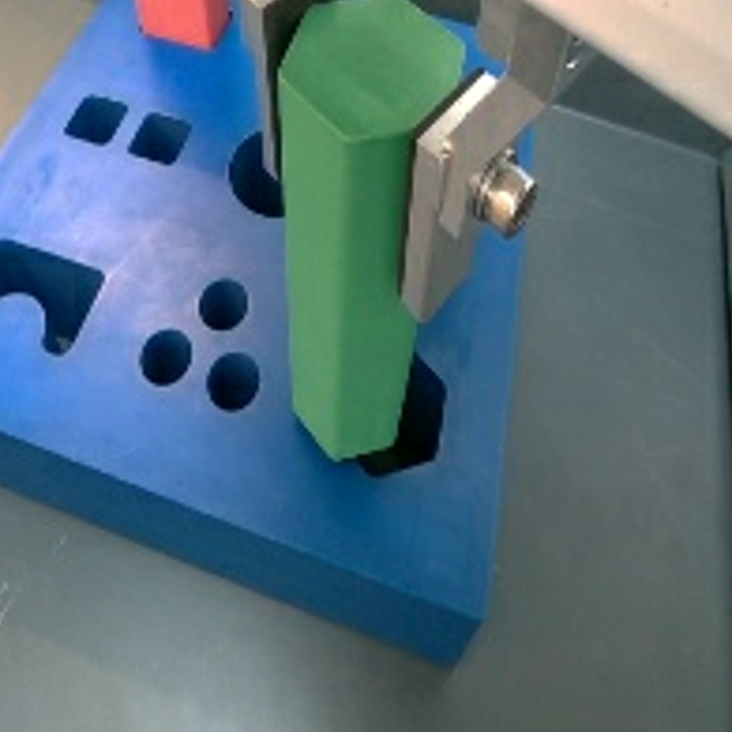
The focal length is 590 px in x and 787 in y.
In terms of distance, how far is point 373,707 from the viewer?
21.5cm

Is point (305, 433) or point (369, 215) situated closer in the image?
point (369, 215)

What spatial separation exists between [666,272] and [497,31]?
244mm

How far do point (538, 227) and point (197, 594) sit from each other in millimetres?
221

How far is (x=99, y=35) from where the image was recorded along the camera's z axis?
0.932ft

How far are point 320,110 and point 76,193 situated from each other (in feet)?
0.563

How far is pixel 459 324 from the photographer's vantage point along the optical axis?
0.743ft

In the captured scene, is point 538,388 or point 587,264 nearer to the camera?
point 538,388

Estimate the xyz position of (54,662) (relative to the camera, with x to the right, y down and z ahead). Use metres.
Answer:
(-0.114, 0.081, 0.211)

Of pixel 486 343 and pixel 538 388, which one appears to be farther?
pixel 538 388

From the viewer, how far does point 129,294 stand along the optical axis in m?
0.219

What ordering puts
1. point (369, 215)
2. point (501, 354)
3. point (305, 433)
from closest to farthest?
point (369, 215), point (305, 433), point (501, 354)

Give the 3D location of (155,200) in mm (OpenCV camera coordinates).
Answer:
(-89, -52, 240)

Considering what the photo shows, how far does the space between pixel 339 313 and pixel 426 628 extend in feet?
0.318

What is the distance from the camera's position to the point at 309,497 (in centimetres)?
19.2

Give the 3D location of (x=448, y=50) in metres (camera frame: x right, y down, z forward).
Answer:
(0.017, -0.050, 0.122)

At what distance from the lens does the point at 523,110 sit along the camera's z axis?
10.6cm

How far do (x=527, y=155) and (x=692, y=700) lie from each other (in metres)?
0.178

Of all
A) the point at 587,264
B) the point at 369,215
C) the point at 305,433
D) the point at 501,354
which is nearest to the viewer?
the point at 369,215

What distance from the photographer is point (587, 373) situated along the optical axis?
11.12 inches

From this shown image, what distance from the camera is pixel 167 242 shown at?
232mm

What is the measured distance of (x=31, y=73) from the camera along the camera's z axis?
34.2cm

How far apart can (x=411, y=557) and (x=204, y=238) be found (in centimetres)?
12.5
